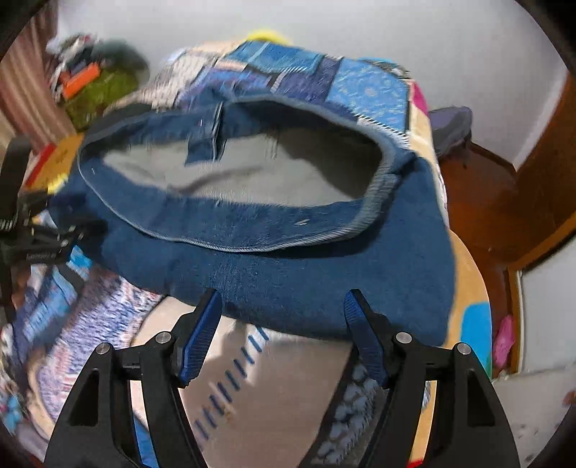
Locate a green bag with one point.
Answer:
(97, 86)

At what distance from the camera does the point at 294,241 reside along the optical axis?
0.465ft

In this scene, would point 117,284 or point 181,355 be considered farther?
point 117,284

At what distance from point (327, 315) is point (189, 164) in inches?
7.85

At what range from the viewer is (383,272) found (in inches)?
5.55

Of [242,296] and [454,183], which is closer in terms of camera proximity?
[242,296]

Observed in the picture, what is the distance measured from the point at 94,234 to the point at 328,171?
0.242 metres

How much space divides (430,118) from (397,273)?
1274 millimetres

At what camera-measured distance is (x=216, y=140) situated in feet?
0.697

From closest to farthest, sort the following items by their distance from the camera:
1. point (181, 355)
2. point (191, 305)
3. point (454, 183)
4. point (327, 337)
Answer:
point (181, 355)
point (327, 337)
point (191, 305)
point (454, 183)

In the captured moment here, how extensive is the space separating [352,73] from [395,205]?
1.520 ft

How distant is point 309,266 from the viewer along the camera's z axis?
0.475 ft

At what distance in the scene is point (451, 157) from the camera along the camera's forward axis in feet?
3.212

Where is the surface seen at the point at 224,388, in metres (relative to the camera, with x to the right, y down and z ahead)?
(-0.035, 0.092, 0.110)

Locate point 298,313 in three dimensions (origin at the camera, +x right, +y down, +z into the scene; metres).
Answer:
(0.011, 0.046, 0.131)

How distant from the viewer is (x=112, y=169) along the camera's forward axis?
0.222m

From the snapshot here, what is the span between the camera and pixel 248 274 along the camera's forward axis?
0.146 metres

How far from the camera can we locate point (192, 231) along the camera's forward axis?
0.166m
